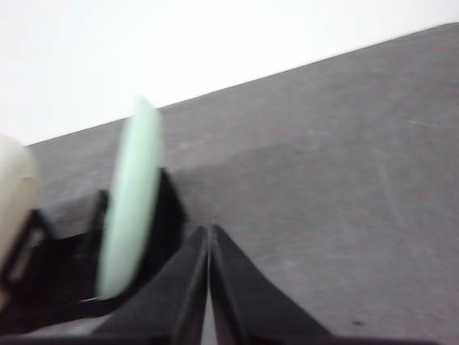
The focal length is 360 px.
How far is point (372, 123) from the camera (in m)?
0.49
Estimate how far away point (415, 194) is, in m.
0.37
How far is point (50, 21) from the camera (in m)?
0.67
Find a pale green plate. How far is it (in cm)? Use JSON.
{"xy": [130, 208], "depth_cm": 27.5}
